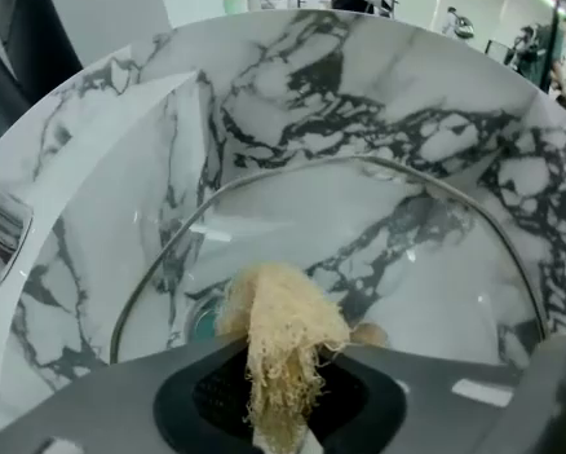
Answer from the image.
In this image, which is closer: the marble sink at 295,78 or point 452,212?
The marble sink at 295,78.
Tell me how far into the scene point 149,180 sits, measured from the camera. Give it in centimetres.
About 11.3 centimetres.
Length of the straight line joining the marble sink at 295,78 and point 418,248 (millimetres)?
About 203 millimetres.
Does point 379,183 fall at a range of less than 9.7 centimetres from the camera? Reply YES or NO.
NO.
